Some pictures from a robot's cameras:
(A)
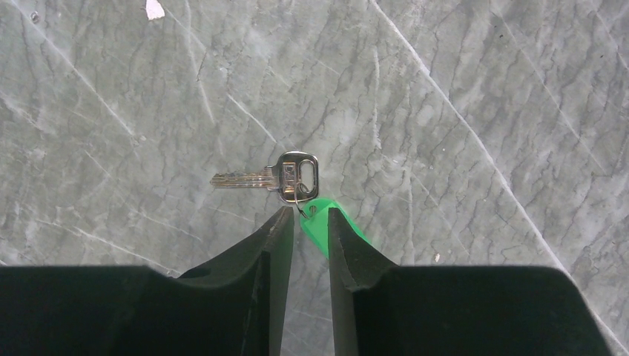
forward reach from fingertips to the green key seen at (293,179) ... 0.8 in
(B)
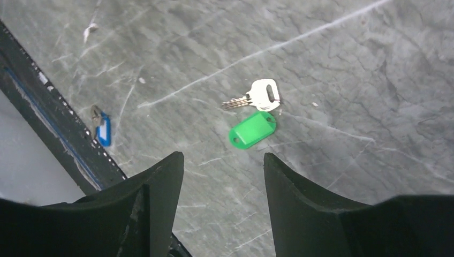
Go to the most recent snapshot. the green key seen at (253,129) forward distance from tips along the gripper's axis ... 1.7 in
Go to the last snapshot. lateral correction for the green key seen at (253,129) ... Right
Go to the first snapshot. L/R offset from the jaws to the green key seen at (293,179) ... Left: 0.3 in
